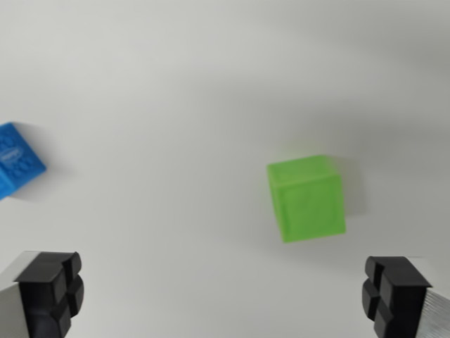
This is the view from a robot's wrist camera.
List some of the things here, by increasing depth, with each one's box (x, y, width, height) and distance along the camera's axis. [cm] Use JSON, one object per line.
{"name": "green block", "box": [267, 156, 78, 86], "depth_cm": 29.0}
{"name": "blue toy block", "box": [0, 123, 46, 76], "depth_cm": 31.0}

